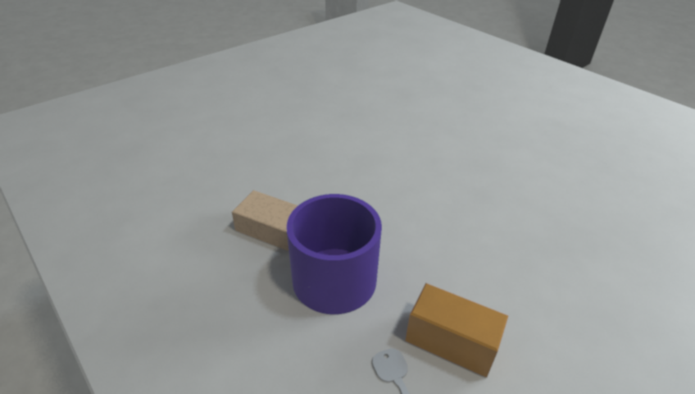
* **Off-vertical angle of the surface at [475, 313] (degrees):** 90
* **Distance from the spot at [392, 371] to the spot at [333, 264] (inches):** 4
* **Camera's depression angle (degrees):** 41
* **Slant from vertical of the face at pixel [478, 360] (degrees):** 0
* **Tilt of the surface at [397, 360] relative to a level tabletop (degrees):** 0
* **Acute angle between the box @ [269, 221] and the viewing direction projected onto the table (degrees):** 65
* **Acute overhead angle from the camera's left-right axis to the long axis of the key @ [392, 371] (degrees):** 69
